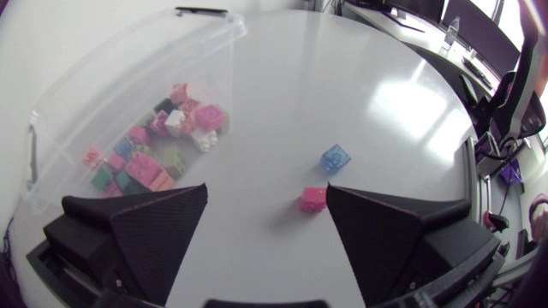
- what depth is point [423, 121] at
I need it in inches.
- around 13.6 inches
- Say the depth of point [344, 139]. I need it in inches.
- around 12.1 inches
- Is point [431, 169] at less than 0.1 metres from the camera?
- no
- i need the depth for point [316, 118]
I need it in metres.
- around 0.334 metres
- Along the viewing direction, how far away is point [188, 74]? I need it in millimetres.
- around 162 millimetres
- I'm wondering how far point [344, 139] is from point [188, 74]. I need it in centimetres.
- around 25.7 centimetres
